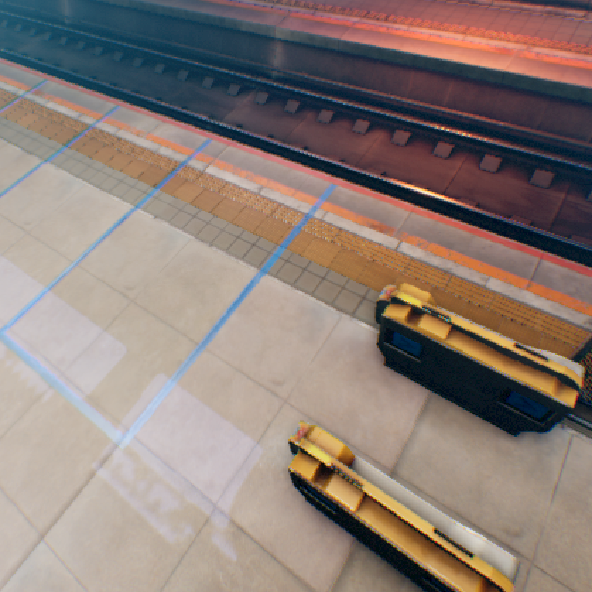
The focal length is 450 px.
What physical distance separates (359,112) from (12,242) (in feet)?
27.7

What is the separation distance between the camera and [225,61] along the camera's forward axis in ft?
43.5

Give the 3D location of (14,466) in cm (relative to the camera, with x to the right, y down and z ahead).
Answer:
(-377, 226, 593)

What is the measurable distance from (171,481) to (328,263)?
3869mm

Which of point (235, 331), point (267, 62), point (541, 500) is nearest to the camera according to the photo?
point (541, 500)

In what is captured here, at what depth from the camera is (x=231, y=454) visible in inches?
232

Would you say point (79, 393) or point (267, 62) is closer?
point (79, 393)

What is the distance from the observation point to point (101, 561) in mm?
5345

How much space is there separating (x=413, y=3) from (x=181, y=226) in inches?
364

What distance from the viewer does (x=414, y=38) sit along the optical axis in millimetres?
10855

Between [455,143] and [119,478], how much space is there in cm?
933

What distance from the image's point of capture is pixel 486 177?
9875mm

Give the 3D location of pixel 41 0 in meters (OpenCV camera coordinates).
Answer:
(-10.38, -12.06, 16.20)

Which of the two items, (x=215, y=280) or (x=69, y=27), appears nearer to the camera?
(x=215, y=280)

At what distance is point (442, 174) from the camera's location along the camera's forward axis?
32.8 feet

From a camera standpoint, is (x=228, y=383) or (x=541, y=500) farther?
(x=228, y=383)

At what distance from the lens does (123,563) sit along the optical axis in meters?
5.33

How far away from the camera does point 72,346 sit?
6.83 m

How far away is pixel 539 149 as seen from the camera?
1045 centimetres

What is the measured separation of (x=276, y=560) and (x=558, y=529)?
2.99 metres

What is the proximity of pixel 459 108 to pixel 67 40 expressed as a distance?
1380 cm

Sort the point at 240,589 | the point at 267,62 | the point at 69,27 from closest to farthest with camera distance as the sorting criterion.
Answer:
the point at 240,589 < the point at 267,62 < the point at 69,27

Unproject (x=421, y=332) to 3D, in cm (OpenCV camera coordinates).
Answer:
(136, 37, 529)
